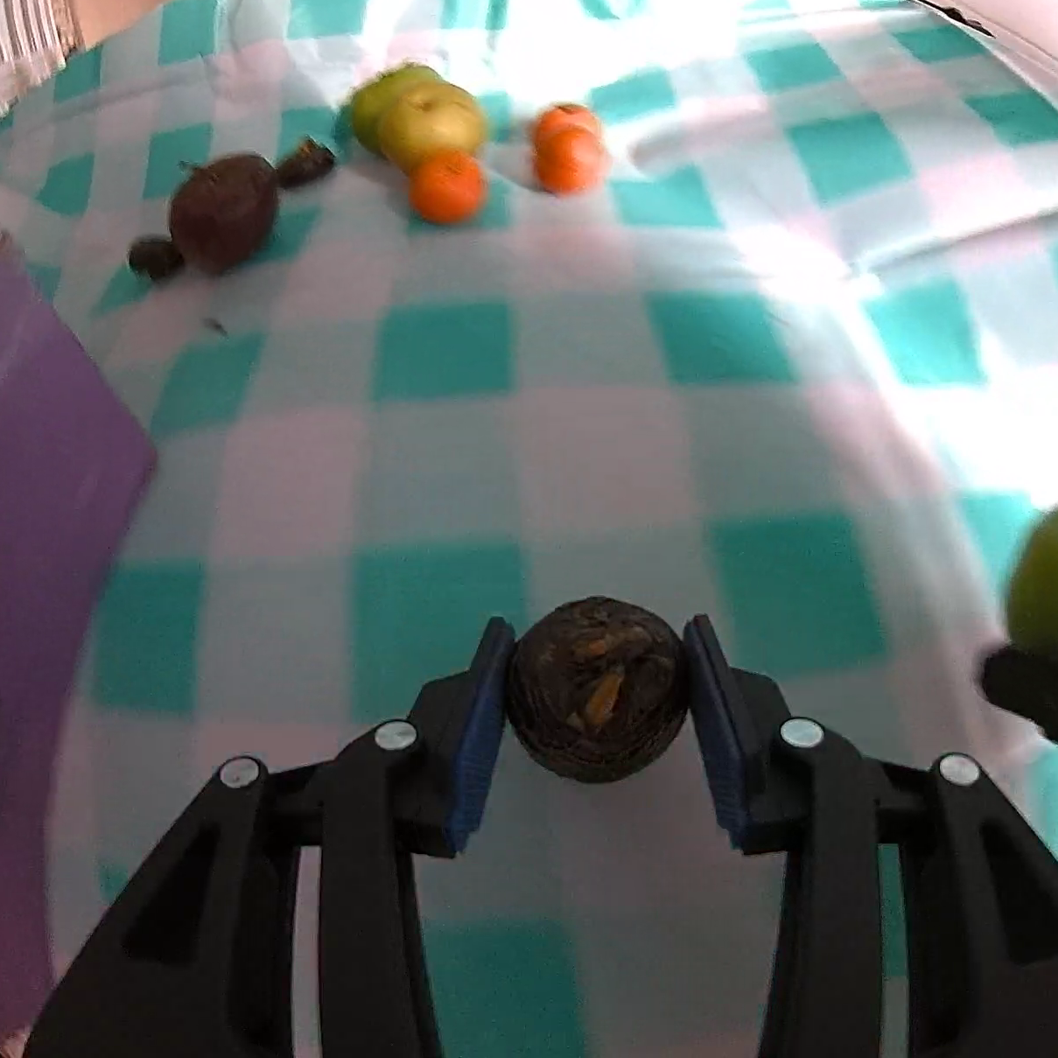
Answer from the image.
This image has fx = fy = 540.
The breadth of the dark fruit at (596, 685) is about 3.7 centimeters.
